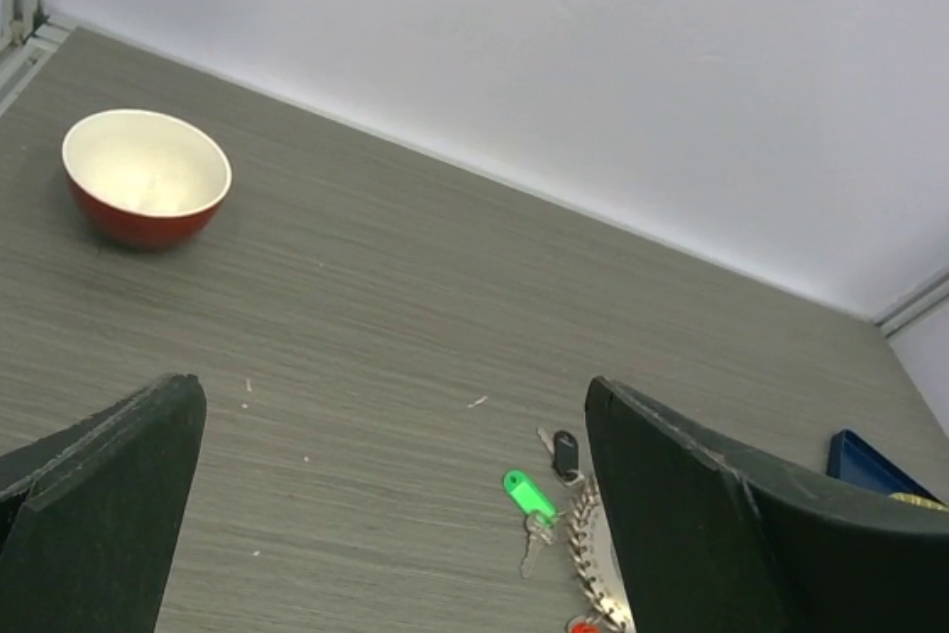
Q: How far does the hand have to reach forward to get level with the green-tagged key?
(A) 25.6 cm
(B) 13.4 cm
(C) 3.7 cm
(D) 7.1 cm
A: (B)
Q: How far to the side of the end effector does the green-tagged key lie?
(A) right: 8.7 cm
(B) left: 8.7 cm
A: (A)
